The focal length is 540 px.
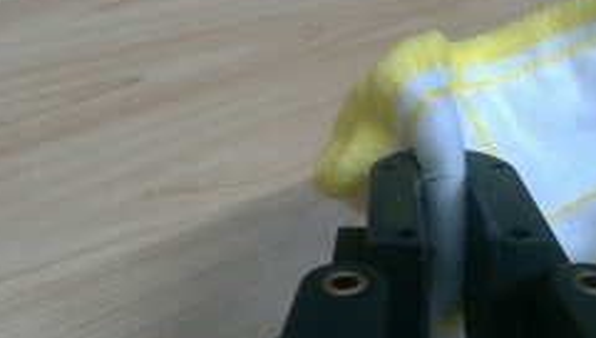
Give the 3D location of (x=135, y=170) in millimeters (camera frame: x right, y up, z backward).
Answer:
(-57, -1, -207)

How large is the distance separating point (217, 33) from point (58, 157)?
0.10 metres

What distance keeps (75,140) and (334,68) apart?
117 mm

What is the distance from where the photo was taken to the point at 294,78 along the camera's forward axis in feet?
0.83

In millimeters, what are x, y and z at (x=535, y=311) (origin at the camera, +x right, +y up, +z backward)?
(32, -20, -69)

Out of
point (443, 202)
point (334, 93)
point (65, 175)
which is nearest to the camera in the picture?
point (443, 202)

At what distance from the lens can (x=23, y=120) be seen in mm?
214

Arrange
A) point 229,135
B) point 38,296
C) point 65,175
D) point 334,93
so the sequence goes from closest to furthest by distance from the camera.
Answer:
point 38,296, point 65,175, point 229,135, point 334,93

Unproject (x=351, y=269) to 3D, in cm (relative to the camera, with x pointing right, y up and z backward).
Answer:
(0.7, -1.3, -7.2)

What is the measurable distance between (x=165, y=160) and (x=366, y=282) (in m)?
0.15

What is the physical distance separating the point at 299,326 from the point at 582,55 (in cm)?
8.8

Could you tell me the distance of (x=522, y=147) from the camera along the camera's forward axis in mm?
106

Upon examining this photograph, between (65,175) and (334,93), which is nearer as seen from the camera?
(65,175)

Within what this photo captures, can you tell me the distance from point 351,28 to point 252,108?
85mm

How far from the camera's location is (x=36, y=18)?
0.829 feet

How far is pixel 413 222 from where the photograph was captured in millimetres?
78

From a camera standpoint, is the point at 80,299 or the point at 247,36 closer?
the point at 80,299

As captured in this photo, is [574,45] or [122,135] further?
[122,135]

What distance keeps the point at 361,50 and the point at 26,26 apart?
0.15 metres

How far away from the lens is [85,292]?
0.570 feet

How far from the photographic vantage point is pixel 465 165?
0.09 m

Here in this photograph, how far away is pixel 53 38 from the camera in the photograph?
24.6 centimetres

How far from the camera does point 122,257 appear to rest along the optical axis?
18.3cm
